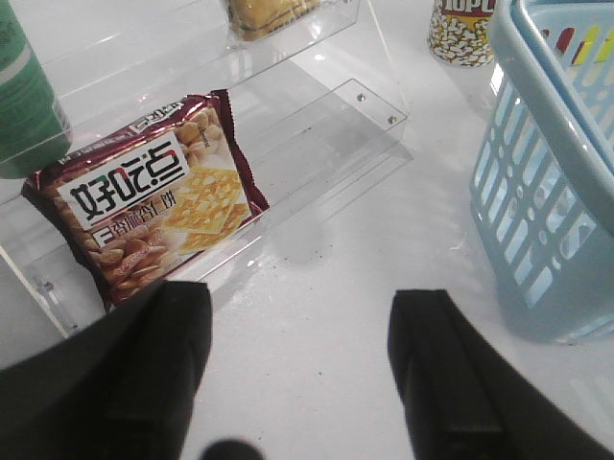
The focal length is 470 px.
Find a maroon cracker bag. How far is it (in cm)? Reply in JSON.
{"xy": [150, 195], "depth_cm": 32.3}
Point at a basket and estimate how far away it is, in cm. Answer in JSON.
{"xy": [542, 181], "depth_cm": 29.8}
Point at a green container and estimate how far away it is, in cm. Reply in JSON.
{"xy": [35, 138], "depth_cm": 30.1}
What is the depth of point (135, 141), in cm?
30.5
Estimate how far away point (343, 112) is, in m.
0.509
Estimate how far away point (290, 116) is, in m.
0.505
